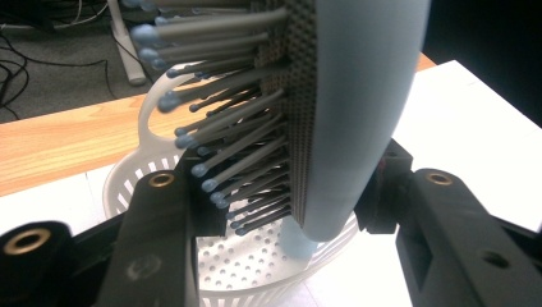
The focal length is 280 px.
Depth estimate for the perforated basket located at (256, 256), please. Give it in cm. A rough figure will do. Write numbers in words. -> twenty-one centimetres
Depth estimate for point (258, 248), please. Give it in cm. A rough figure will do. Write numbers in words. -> twenty-two centimetres
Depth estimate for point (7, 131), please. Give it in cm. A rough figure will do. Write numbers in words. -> twenty-six centimetres
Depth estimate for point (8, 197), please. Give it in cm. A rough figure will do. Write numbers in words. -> twenty-one centimetres
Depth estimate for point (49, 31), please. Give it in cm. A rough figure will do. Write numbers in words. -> one hundred twenty-nine centimetres
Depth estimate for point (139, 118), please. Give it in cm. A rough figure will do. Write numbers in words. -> thirteen centimetres
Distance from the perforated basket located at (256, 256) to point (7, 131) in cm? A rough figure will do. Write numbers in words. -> twenty-seven centimetres
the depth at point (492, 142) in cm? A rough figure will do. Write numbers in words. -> thirty-four centimetres
